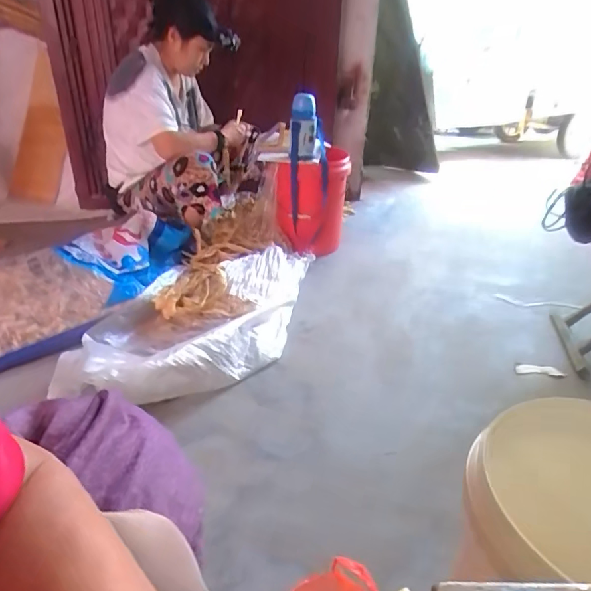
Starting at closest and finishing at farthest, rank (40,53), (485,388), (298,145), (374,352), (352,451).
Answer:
(352,451) → (485,388) → (374,352) → (298,145) → (40,53)

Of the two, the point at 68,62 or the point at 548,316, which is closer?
the point at 548,316

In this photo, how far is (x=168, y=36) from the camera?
1.445 meters

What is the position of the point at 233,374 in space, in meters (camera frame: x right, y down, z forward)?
(-0.139, 0.178, 1.070)

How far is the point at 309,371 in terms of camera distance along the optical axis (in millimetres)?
1127

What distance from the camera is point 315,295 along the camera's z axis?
1.389 metres

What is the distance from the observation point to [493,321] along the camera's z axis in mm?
1357

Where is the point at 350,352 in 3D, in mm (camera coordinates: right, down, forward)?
(138, 143, 1199)

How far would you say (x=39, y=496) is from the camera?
0.261 metres

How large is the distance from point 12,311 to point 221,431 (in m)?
0.605

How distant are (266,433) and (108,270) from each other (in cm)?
63.3

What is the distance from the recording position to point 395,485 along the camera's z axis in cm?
86.7

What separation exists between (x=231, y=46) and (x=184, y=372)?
3.408ft

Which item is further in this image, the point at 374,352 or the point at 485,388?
the point at 374,352

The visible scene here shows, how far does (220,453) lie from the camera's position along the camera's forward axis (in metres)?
0.908

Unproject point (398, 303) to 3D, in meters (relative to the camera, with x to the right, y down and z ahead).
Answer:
(0.304, 0.023, 1.414)

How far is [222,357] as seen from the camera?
1.051m

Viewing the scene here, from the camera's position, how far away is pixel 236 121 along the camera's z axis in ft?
5.166

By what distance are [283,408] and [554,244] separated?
971mm

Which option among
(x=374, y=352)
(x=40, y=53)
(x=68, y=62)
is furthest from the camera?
(x=40, y=53)

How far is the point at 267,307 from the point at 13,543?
3.263 feet

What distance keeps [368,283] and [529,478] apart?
950mm

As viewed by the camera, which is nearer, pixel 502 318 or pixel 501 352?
pixel 501 352
